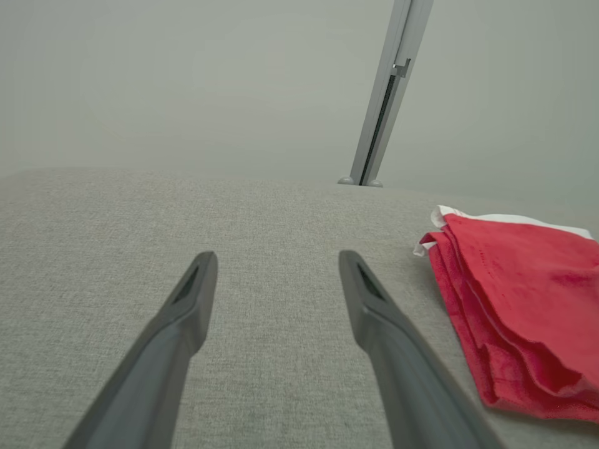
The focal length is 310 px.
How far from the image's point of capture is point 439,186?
78.0cm

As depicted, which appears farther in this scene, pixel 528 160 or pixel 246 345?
pixel 528 160

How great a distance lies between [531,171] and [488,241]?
71.5cm

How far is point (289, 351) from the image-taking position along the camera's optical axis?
0.594 ft

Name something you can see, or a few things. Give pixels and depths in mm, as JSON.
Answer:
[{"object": "garment", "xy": [528, 305], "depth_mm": 186}]

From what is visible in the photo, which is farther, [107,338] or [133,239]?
[133,239]

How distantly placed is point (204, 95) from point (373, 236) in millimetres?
508

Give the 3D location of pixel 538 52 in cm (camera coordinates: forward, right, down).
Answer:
(62.6, 47.8, -34.5)

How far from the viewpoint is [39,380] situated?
0.478 ft

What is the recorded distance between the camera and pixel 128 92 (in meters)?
0.615

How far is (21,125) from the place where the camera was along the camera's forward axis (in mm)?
626

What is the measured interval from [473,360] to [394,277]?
81 mm

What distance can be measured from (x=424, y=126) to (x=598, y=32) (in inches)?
14.48

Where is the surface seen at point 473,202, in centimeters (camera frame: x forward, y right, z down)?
(42.9, 23.8, -2.9)

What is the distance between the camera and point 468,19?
0.591 meters

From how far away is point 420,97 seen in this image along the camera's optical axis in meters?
0.667

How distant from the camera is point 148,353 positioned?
0.061 metres

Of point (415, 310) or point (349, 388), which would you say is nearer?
point (349, 388)
